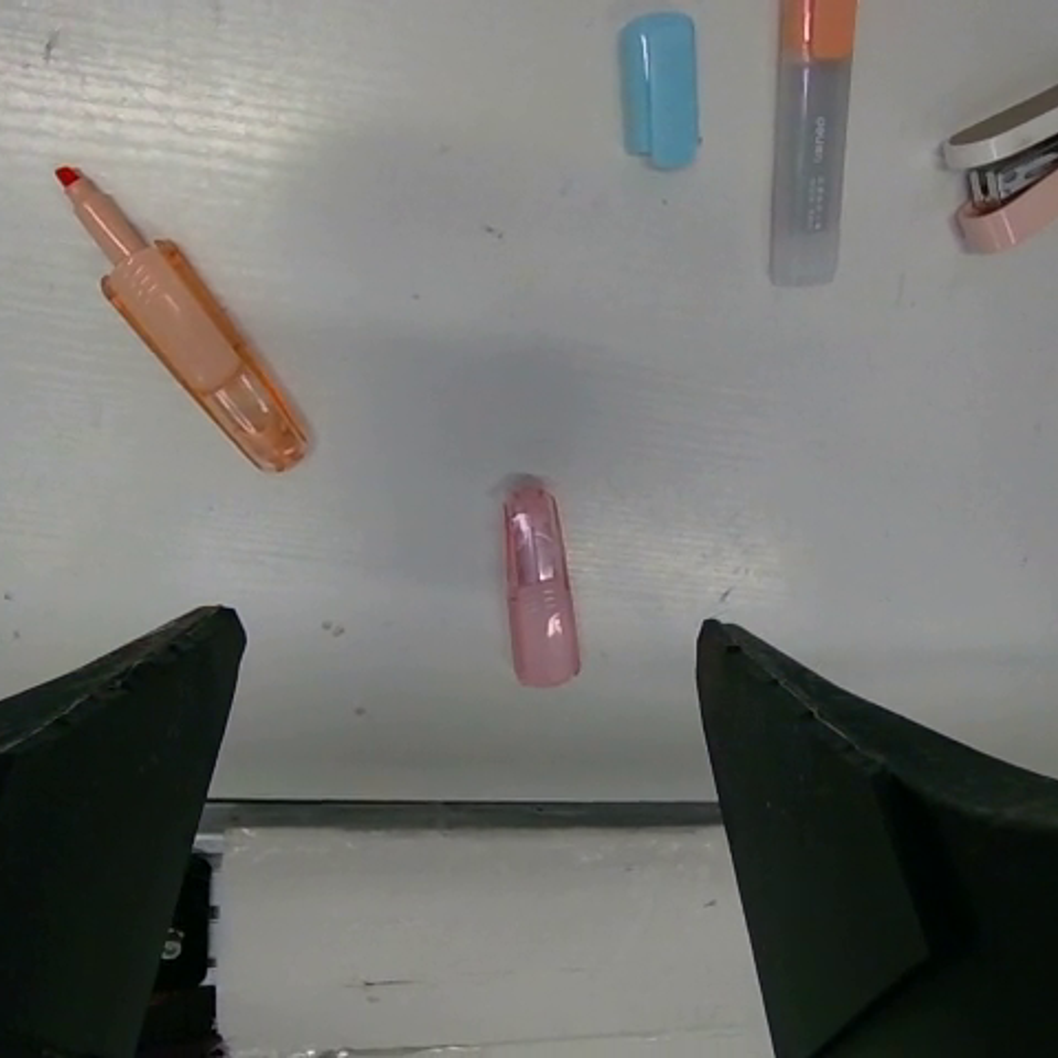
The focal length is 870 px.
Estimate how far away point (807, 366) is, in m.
0.336
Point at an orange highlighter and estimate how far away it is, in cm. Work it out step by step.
Position in the image: (186, 327)
Edge pixels: (146, 343), (210, 288)
Size in the image = √((210 − 146)² + (343 − 288)²) = 84 px
Actual size ≈ 2.7 cm
Distance from the camera = focal length × actual size ÷ size in the image = 870 × 2.7 ÷ 84 = 28.0 cm
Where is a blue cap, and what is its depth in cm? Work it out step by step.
Position in the image: (660, 89)
Edge pixels: (622, 93), (697, 89)
Size in the image = √((697 − 622)² + (93 − 89)²) = 75 px
Actual size ≈ 2.4 cm
Distance from the camera = focal length × actual size ÷ size in the image = 870 × 2.4 ÷ 75 = 27.8 cm
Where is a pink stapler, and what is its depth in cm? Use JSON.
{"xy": [1050, 159], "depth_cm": 30.1}
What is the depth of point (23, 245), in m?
0.272
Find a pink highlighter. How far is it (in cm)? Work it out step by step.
Position in the image: (538, 585)
Edge pixels: (528, 476), (549, 687)
Size in the image = √((549 − 528)² + (687 − 476)²) = 212 px
Actual size ≈ 8.8 cm
Distance from the camera = focal length × actual size ÷ size in the image = 870 × 8.8 ÷ 212 = 36.1 cm
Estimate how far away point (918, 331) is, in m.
0.339
